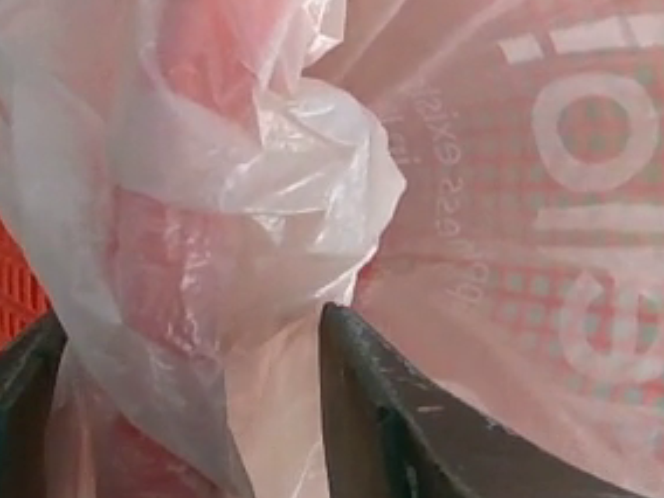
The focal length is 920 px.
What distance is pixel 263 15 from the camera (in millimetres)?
103

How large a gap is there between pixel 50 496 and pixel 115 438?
0.017 m

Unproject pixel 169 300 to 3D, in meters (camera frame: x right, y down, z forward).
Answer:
(-0.019, 0.006, 0.107)

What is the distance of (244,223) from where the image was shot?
0.355 ft

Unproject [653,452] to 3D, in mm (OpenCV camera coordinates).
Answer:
(89, 57, 272)

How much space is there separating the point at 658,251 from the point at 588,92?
5.1 centimetres

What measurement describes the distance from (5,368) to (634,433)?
21.1cm

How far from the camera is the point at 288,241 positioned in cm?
11.8

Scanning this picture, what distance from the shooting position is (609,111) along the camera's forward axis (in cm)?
27.9

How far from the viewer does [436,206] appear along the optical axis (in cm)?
31.2

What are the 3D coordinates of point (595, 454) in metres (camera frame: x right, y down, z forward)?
(0.073, 0.058, 0.274)

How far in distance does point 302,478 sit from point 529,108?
179mm

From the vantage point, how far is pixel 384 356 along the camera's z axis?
0.120m

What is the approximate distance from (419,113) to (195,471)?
8.04 inches

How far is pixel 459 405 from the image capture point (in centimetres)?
10.4

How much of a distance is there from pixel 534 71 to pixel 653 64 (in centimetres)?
3.2

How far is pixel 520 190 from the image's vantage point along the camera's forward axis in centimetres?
30.0

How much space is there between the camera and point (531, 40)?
270 mm
